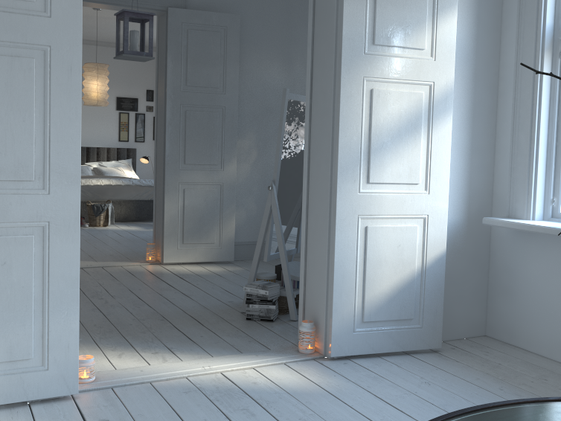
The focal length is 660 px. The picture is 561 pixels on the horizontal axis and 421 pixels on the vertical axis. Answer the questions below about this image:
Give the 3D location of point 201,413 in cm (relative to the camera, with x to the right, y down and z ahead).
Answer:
(-32, 84, 275)

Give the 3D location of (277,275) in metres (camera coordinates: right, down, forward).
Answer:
(-0.02, 0.46, 4.68)

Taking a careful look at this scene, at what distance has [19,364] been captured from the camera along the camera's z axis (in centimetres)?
278

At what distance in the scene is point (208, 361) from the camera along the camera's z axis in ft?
11.1

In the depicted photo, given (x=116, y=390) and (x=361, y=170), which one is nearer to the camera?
(x=116, y=390)

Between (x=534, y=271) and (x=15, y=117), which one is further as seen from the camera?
(x=534, y=271)

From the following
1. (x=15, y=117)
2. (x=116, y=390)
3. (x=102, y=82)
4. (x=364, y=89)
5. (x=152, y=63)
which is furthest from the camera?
(x=152, y=63)

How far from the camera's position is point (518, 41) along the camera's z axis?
3.66 metres

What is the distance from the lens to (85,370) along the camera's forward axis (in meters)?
3.03

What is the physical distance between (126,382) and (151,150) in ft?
29.6

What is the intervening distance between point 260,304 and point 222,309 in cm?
39

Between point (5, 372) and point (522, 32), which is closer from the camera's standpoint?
point (5, 372)

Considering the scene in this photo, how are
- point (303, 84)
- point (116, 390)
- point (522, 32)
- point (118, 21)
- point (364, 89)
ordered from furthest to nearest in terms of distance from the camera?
point (303, 84) > point (118, 21) > point (522, 32) > point (364, 89) > point (116, 390)

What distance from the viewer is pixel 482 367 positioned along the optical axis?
341 centimetres

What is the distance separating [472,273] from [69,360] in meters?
2.34

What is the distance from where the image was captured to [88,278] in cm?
544

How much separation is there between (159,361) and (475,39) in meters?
2.51

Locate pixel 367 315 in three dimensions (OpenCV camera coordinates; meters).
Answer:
(0.46, 0.56, 3.51)

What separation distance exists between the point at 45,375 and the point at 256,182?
3944 mm

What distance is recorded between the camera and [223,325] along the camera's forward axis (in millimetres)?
4123

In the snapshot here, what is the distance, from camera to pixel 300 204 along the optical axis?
4.69 meters

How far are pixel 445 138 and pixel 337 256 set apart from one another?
2.88 feet

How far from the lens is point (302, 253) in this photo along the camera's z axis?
374 centimetres
